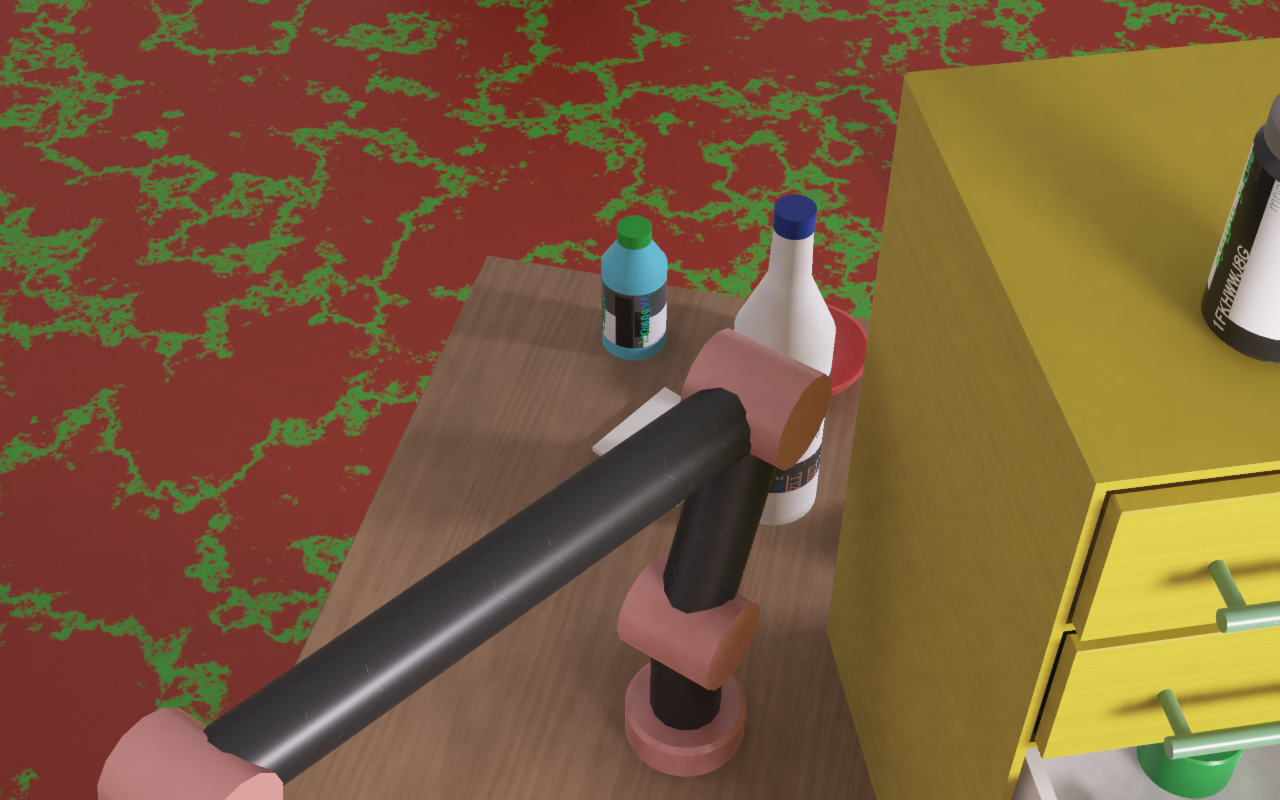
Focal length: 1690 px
Operator: For this image, determine the depth of the bottle @ (x=634, y=292).
A: 2.52 meters B: 7.63 meters C: 4.39 meters D: 1.45 meters
Robot: D: 1.45 meters
Operator: Would you say the point at (x=639, y=322) is behind the point at (x=789, y=177), depth-wise, from the camera's view?
A: No B: Yes
Robot: A: No
Operator: What's the depth to the point at (x=1111, y=667)?
A: 1.43 meters B: 0.81 meters
Robot: B: 0.81 meters
Operator: Which is closest to the camera between the point at (x=1007, y=81) and the point at (x=625, y=305)?
A: the point at (x=625, y=305) B: the point at (x=1007, y=81)
Robot: B: the point at (x=1007, y=81)
Operator: I'd like to know which is nearer the camera: the point at (x=796, y=402) or the point at (x=658, y=722).
A: the point at (x=796, y=402) B: the point at (x=658, y=722)
Robot: A: the point at (x=796, y=402)
Operator: What's the straight distance from the bottle @ (x=634, y=292) over to the point at (x=625, y=305)?
Robot: 0.02 meters
